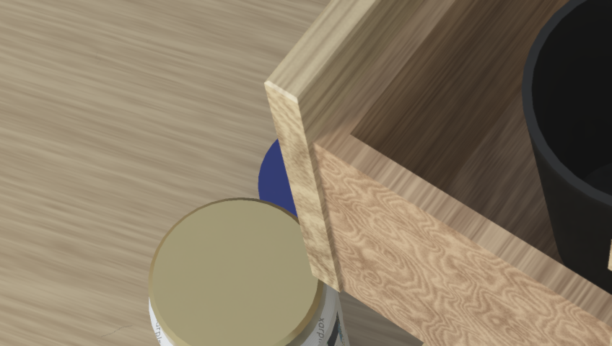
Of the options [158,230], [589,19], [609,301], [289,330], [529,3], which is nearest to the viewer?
[609,301]

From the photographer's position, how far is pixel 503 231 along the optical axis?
51.4 centimetres

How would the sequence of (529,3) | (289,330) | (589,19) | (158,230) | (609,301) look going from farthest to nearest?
(158,230) > (289,330) > (529,3) > (589,19) > (609,301)

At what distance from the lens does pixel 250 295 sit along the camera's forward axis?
0.69 metres

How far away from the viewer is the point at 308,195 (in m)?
0.57

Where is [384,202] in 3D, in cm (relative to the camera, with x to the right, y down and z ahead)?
(2.3, 0.9, 53.5)

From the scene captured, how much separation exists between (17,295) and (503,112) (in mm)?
282

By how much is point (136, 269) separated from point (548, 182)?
0.32 metres

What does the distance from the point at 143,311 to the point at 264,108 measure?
0.376ft

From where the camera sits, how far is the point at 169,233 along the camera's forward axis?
2.304ft

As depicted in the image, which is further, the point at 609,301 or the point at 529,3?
the point at 529,3

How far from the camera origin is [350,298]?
821 millimetres

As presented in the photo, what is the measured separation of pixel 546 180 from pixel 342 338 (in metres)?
0.20

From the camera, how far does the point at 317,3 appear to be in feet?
2.92

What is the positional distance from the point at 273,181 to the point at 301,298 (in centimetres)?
15.0

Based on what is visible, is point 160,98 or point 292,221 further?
point 160,98

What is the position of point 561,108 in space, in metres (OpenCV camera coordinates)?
(0.083, -0.021, 0.591)

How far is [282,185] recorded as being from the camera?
827 millimetres

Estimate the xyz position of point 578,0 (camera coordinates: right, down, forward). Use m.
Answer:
(0.083, -0.053, 0.556)

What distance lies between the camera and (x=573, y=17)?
22.00 inches

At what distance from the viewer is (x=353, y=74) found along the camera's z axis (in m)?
0.53

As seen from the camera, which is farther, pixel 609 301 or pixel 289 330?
pixel 289 330

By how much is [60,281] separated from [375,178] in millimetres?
344
